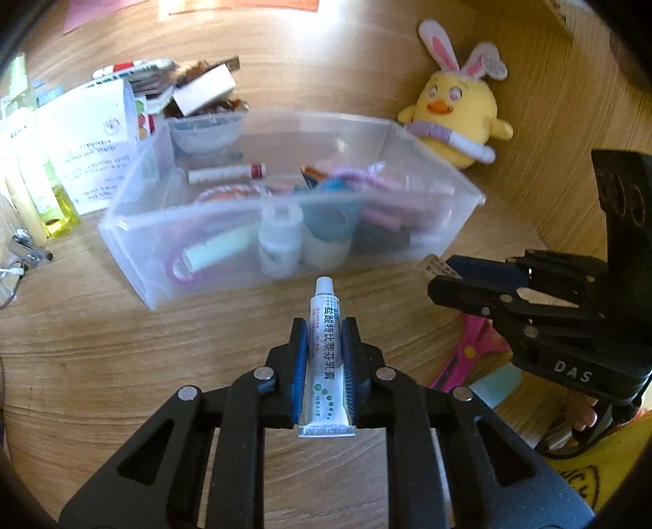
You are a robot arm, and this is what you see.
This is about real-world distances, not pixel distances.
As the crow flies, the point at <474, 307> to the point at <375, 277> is 9.0 centimetres.
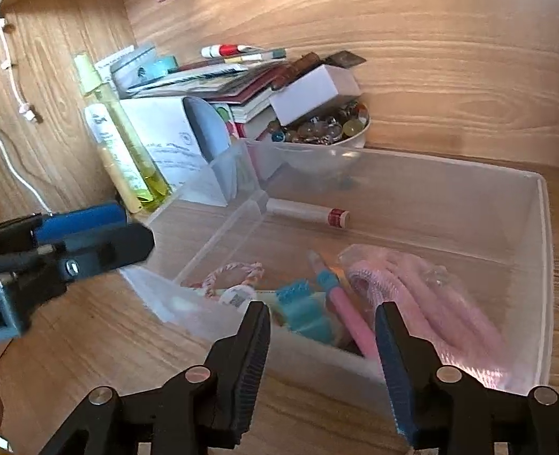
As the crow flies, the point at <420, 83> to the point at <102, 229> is 32.0 centimetres.
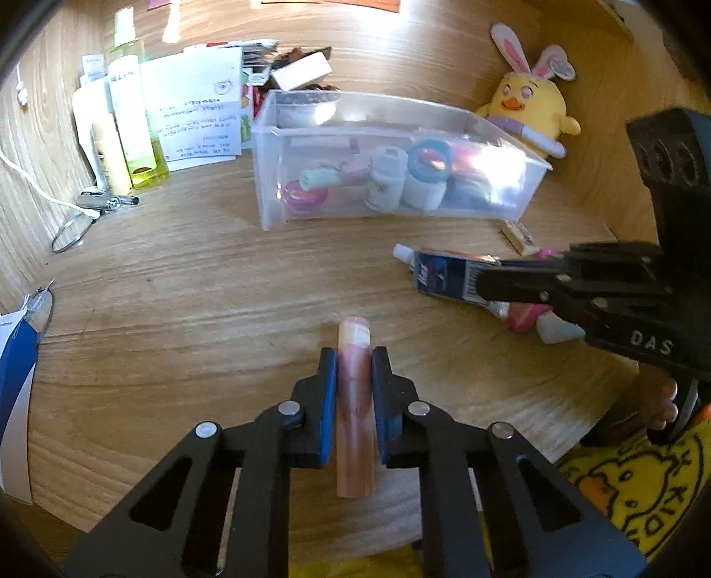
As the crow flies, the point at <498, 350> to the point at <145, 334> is 21.2 centimetres.
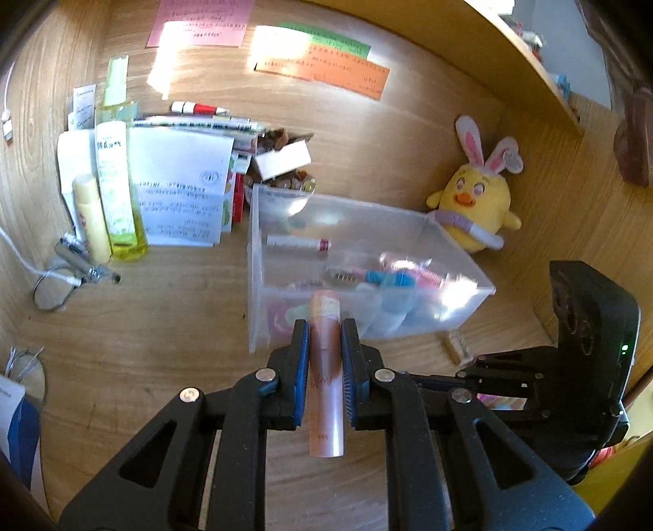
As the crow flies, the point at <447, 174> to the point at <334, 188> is 26.7 centimetres.
